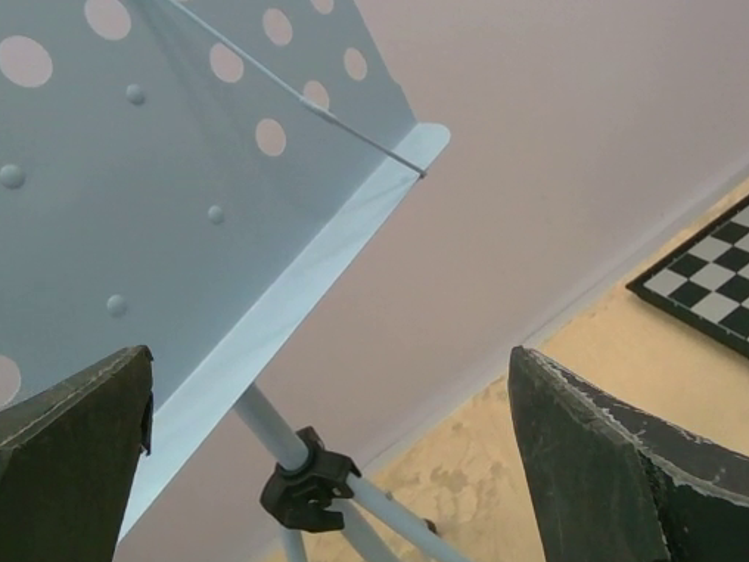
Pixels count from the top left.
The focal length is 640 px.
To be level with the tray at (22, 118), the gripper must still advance 11.8cm.
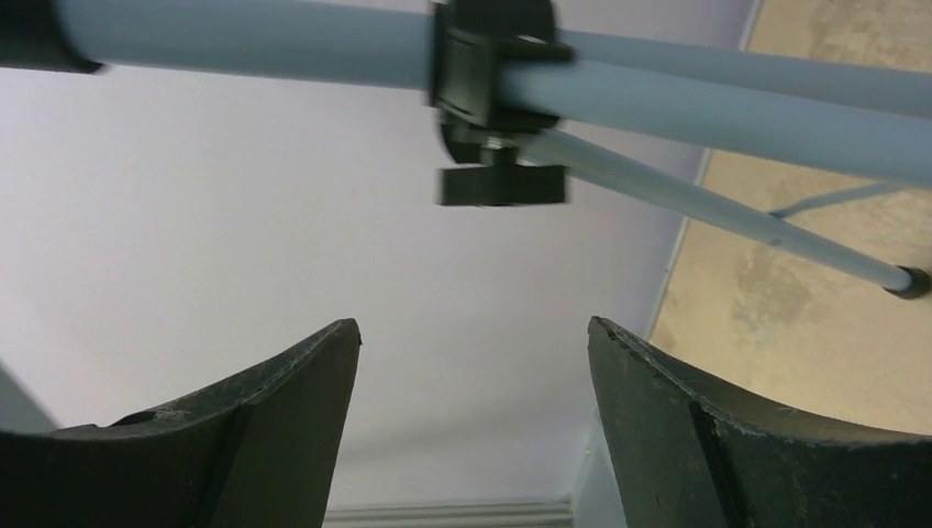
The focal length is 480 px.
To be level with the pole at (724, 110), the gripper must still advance 0.8cm.
